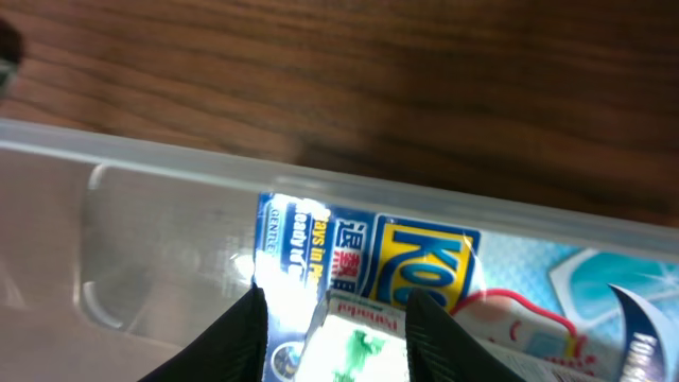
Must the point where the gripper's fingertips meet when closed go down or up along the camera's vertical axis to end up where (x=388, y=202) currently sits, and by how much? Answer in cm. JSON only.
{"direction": "up", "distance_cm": 2.9}

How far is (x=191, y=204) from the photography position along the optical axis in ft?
0.60

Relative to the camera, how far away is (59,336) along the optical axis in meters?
0.20

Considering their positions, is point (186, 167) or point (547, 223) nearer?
point (547, 223)

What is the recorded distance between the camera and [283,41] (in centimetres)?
16.6

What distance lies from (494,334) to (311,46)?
0.15 metres

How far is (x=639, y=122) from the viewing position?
150 mm

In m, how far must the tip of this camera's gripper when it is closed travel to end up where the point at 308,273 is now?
0.04

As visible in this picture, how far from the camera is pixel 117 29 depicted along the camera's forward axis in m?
0.18

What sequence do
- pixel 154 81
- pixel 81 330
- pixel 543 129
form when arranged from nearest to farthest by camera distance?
pixel 543 129 < pixel 154 81 < pixel 81 330

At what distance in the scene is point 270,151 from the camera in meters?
0.17

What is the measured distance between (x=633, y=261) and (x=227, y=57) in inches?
7.61

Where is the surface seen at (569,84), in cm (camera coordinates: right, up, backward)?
(10.4, 4.7, -15.2)

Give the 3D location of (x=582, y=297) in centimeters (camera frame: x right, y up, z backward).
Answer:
(9.5, -4.2, -13.1)

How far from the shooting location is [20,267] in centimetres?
20.2

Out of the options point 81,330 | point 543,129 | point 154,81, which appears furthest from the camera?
point 81,330

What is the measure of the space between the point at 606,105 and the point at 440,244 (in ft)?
0.33

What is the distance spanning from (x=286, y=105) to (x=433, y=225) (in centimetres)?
9.0

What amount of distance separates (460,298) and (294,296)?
0.07m

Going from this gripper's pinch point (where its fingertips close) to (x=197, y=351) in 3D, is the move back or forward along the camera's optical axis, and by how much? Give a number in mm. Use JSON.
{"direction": "back", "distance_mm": 34}

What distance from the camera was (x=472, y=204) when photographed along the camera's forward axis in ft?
0.54

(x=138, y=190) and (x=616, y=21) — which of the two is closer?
(x=616, y=21)

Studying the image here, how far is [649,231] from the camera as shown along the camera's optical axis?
15.5cm

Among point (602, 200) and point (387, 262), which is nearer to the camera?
point (387, 262)

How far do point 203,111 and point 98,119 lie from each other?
6.1 centimetres

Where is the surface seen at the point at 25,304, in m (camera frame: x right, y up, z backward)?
(-0.186, -0.068, -0.204)

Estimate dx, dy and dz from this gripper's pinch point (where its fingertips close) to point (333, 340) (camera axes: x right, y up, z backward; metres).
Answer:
(-0.001, -0.019, -0.028)
